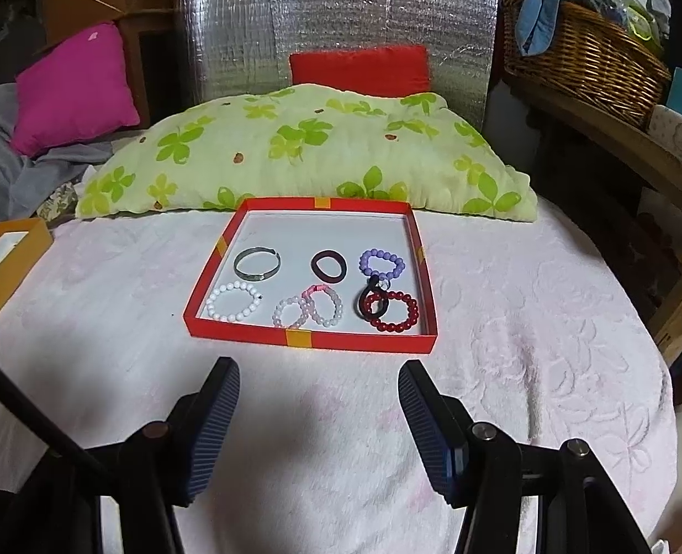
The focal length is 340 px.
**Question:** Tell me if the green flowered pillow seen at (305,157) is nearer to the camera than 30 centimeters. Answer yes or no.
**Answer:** no

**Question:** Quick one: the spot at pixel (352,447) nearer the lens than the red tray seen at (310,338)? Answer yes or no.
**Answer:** yes

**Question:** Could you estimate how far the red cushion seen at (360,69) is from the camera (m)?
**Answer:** 0.867

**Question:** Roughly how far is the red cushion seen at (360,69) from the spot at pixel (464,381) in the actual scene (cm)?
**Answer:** 90.2

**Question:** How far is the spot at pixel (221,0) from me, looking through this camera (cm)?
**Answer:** 76.8

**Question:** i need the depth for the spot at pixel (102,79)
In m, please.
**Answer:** 0.614

